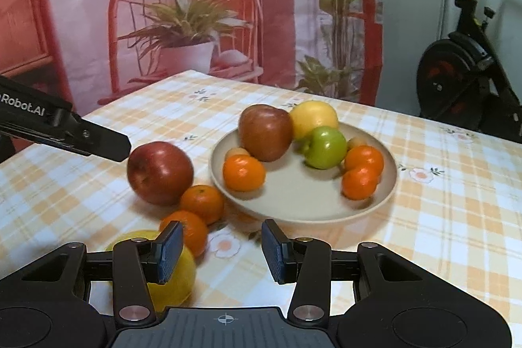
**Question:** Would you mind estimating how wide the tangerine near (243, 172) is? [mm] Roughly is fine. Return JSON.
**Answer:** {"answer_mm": 41}

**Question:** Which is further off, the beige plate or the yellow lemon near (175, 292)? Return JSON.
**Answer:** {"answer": "beige plate"}

